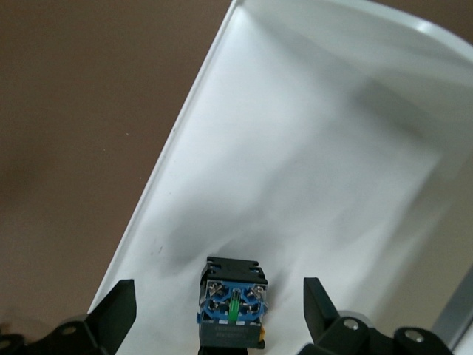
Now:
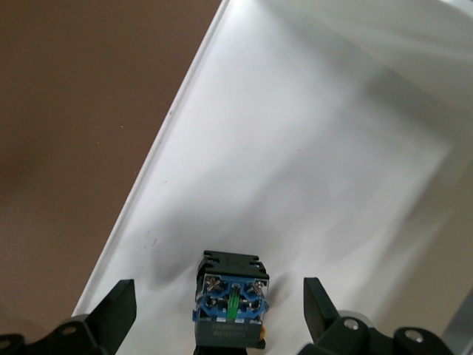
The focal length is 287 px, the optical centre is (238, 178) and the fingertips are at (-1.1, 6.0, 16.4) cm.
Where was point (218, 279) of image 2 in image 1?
[220, 285]
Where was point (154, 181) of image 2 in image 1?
[159, 193]
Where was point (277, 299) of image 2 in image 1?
[277, 299]
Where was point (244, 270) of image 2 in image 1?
[244, 275]
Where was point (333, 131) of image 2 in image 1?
[326, 139]
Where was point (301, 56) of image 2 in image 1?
[295, 73]
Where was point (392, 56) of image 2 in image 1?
[380, 72]
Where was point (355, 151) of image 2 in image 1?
[349, 156]
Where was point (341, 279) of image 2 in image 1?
[345, 267]
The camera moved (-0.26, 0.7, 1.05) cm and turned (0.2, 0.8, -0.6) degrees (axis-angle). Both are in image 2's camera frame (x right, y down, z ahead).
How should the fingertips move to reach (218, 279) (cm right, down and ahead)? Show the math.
In image 1: (220, 285)
Lens distortion: small
Corrected for the turn = (220, 285) rotated by (-0.2, -0.8, 0.6) degrees = (215, 286)
Parallax in y = 286 - 279 = 7 px, too small to triangulate
Depth by eye: about 14.2 cm
Right of the camera = (x - centre x) * depth / focal length = (218 - 238) * 14.2 / 287 = -1.0 cm
Down from the camera = (y - centre y) * depth / focal length = (279 - 178) * 14.2 / 287 = 5.0 cm
From the fingertips = (right, down, depth) - fingertips = (-1.0, 5.0, 14.2) - (-1.1, 6.0, 16.4) = (0.1, -1.0, -2.2) cm
Between the fingers? maybe
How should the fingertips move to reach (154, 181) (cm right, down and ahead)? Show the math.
In image 1: (159, 193)
Lens distortion: small
Corrected for the turn = (159, 193) rotated by (-0.2, -0.8, 0.6) degrees = (154, 193)
Parallax in y = 193 - 181 = 12 px
Pixels from centre = 193 - 178 = 15 px
Depth = (focal length * move down - pixels from centre * move ahead) / parallax = (287 * 0.7 - 15 * 1.05) / 12 = (200.9 - 15.75) / 12 = 185.15 / 12 = 15.4 cm
Right of the camera = (x - centre x) * depth / focal length = (154 - 238) * 15.4 / 287 = -4.5 cm
Down from the camera = (y - centre y) * depth / focal length = (181 - 178) * 15.4 / 287 = 0.2 cm
From the fingertips = (right, down, depth) - fingertips = (-4.5, 0.2, 15.4) - (-1.1, 6.0, 16.4) = (-3.4, -5.8, -1.0) cm
Between the fingers? no
